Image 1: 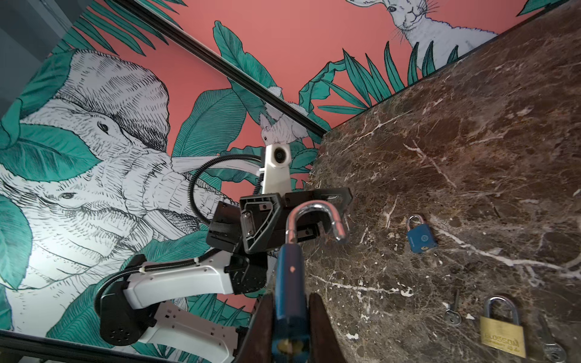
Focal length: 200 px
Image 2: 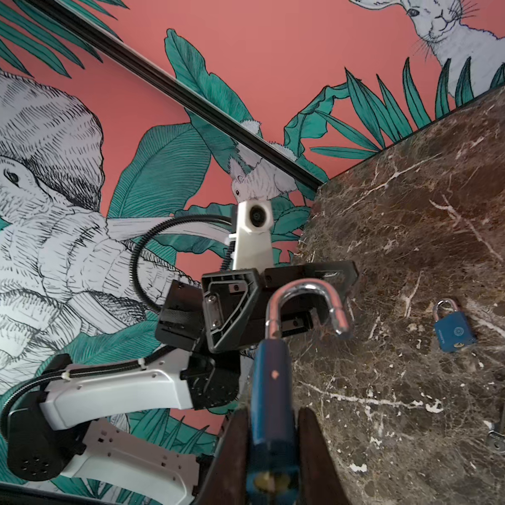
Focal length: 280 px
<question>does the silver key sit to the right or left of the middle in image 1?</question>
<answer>right</answer>
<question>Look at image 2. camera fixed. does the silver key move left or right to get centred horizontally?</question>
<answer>left</answer>
